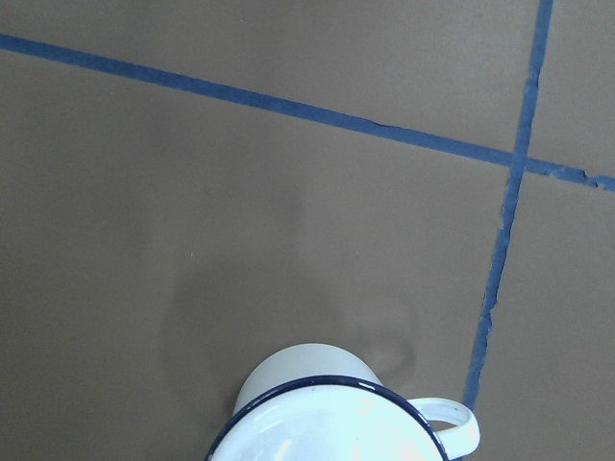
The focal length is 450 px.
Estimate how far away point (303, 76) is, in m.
0.293
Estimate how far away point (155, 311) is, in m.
0.282
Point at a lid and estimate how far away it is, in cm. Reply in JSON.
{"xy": [332, 418], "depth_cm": 18.0}
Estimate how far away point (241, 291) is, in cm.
28.6
